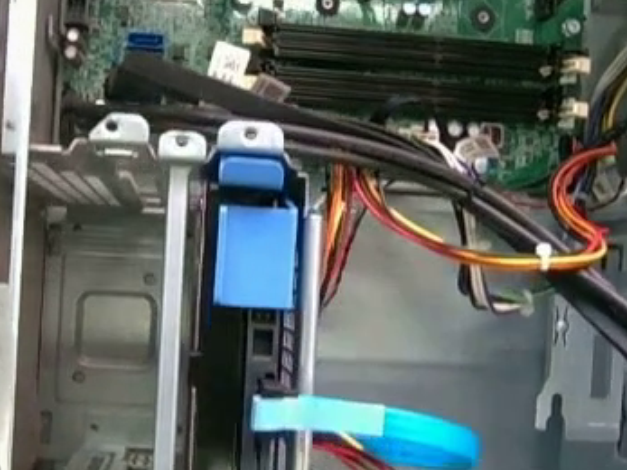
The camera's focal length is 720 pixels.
Q1. Which object, the point at [380, 8] or the point at [582, 244], has more distance to the camera?
A1. point at [380, 8]

Q2. Which object, the point at [96, 37] or the point at [262, 418], has more distance to the camera?
A2. point at [96, 37]

Q3. Which object, the point at [468, 196] or the point at [441, 216], has more distance to the camera?
A3. point at [441, 216]

